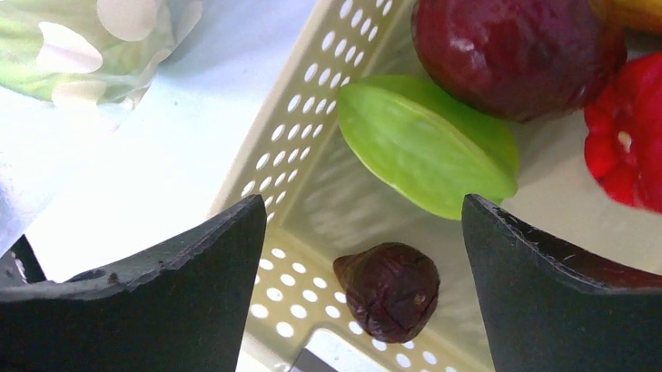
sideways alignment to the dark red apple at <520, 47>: Right by 60 millimeters.
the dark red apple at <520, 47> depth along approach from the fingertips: 44 millimeters.
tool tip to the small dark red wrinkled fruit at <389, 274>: 66 millimeters.
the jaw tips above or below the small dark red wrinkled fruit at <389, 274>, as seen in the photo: Above.
